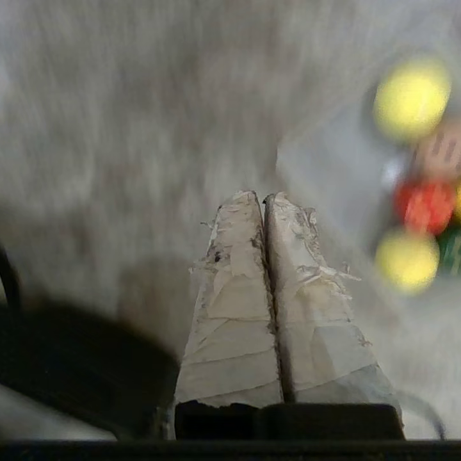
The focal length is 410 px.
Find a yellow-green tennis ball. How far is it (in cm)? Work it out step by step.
Pixel: (416, 87)
Opposite edges: (377, 89), (445, 108)
Size in the image = sqrt((445 - 377)^2 + (108 - 89)^2) = 71 px
Physical size: about 6.4 cm
Distance = focal length * physical size / size in the image = 410 * 6.4 / 71 = 37.0 cm
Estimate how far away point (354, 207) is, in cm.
48.1
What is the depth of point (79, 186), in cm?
48.4
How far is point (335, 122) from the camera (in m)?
0.449
